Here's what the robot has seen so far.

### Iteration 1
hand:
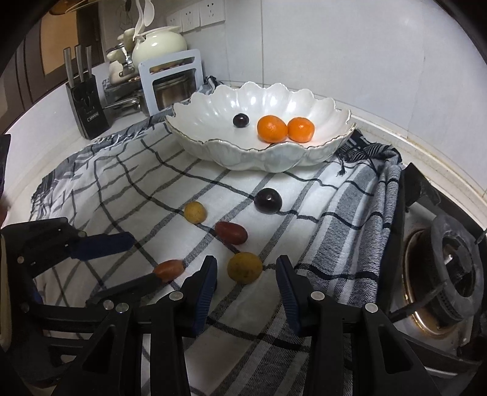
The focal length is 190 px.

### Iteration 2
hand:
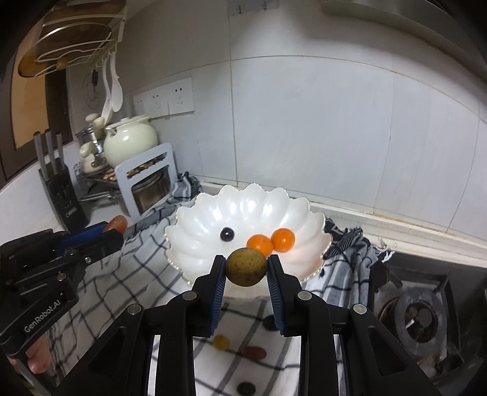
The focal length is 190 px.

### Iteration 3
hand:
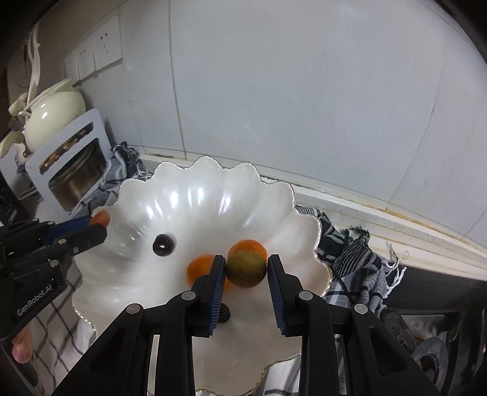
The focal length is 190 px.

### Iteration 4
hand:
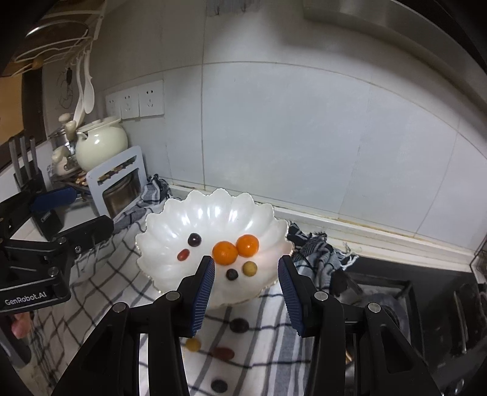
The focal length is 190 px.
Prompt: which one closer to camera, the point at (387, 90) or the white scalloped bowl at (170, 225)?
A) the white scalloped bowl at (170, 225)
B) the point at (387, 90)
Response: B

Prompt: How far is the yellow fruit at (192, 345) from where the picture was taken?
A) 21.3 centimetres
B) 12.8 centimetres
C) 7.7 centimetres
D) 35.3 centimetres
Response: A

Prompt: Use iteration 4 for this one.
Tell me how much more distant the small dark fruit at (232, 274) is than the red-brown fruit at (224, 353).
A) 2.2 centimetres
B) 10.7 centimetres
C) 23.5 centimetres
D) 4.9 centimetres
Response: B

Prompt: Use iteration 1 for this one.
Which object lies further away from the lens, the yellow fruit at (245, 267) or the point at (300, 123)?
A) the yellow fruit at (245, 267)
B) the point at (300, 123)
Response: B

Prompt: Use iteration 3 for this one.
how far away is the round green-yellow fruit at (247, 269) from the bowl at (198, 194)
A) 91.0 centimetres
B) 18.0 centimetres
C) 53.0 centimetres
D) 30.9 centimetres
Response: B

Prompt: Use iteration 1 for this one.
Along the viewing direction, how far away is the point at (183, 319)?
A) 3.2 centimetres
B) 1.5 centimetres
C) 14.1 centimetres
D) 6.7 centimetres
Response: D

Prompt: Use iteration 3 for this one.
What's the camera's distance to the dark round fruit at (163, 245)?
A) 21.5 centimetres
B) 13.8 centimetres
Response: A

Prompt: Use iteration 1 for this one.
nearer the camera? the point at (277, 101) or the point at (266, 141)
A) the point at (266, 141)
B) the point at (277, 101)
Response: A

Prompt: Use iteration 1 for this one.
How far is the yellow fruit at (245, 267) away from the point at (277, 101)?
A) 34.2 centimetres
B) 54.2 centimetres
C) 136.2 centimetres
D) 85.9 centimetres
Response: A

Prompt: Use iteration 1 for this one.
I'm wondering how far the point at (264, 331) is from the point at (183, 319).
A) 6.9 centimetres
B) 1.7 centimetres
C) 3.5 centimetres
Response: A

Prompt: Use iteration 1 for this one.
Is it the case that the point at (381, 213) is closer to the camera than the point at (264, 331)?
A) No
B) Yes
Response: A

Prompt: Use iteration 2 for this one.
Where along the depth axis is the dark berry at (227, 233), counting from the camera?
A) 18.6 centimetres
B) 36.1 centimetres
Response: B

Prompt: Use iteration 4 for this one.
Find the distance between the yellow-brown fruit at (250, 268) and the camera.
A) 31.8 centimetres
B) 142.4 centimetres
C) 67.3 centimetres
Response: A

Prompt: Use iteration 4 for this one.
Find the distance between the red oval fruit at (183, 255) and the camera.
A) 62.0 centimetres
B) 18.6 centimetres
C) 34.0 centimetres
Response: C

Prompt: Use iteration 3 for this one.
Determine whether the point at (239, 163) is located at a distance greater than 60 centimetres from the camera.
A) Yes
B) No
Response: B

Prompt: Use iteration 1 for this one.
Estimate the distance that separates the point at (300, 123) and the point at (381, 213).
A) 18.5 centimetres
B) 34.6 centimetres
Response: A

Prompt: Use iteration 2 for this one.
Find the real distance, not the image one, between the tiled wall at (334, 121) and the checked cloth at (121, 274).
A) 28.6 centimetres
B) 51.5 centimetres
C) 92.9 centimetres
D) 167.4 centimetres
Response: B

